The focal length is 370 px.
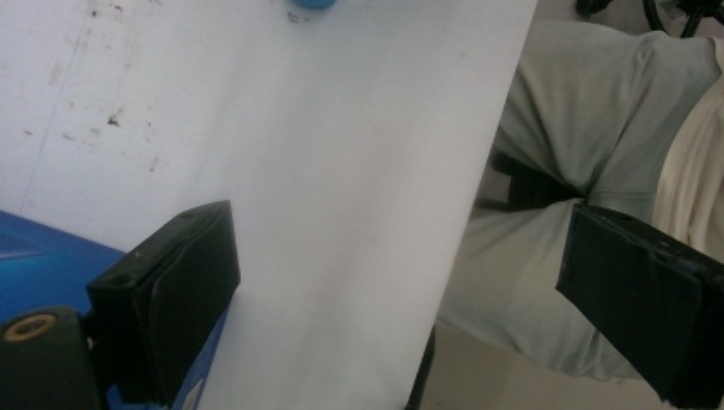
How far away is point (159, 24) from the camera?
0.258 metres

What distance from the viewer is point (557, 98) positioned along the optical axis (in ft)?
1.340

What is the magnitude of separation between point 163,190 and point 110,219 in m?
0.042

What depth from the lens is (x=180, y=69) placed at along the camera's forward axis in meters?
0.258

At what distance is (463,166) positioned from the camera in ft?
0.875

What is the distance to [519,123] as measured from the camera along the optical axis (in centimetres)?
44.0

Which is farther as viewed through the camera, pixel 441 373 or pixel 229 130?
pixel 441 373

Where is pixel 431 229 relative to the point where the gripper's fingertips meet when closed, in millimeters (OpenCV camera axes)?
(39, 10, 152)

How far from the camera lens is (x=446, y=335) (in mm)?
932

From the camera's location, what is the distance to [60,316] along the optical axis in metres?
0.061

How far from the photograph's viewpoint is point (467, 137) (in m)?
0.267

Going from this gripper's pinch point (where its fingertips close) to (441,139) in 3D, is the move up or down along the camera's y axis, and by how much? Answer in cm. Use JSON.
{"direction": "up", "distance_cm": 5.5}

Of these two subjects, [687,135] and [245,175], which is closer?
[245,175]

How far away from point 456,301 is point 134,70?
0.365 meters

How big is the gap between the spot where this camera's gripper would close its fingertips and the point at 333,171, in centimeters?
15.5

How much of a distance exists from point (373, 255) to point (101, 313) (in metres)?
0.209

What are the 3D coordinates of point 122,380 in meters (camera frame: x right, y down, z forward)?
(-0.043, 0.031, 0.066)

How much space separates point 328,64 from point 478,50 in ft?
0.358

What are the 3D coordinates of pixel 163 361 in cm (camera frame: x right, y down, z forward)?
(-3.7, 2.9, 6.8)

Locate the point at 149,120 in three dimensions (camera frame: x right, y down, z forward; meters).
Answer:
(-0.149, -0.059, 0.257)

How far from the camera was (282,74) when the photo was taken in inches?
10.29

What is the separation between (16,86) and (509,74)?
0.346 metres

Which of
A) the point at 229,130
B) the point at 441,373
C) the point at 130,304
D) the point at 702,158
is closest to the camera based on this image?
the point at 130,304

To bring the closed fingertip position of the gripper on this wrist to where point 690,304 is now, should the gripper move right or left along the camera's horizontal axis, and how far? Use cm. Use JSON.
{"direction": "right", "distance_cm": 4.6}

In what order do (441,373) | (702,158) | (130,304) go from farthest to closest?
1. (441,373)
2. (702,158)
3. (130,304)

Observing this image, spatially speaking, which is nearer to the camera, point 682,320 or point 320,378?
point 682,320

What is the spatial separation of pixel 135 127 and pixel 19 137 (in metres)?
0.079
